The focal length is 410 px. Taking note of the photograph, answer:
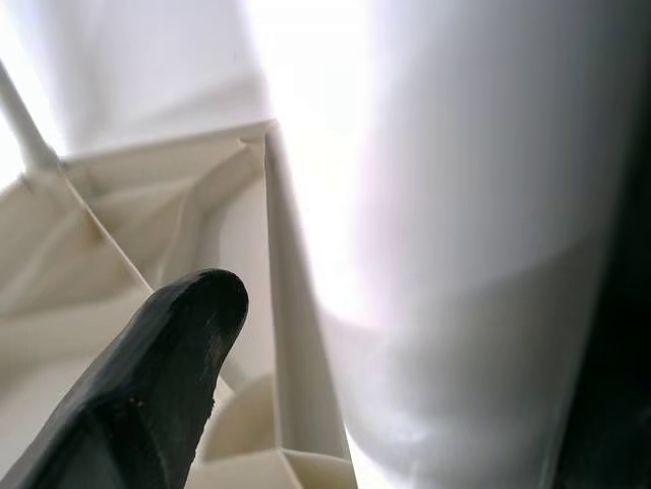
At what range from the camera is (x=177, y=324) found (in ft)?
0.223

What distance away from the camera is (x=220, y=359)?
86mm

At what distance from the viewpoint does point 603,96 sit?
0.082m

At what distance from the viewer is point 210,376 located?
79 millimetres

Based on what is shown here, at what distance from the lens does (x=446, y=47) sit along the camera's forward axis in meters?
0.084

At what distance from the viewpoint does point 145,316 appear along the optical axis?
2.84 inches
